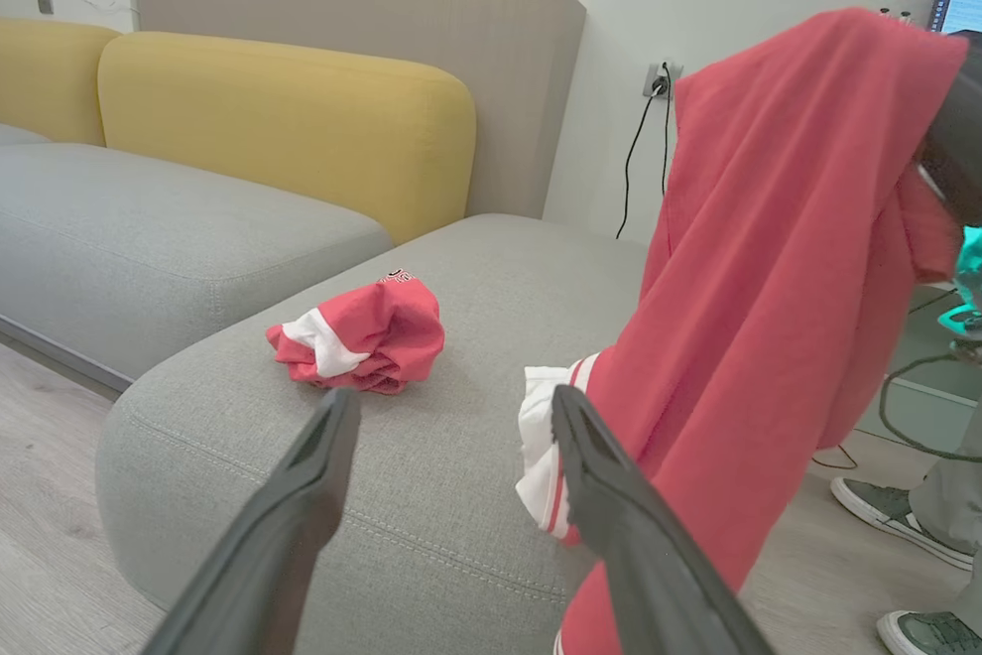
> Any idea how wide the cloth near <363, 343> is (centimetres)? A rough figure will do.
15 cm
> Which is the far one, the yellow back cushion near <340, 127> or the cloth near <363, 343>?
the yellow back cushion
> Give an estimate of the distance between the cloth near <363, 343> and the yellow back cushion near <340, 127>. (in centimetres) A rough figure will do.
92 cm
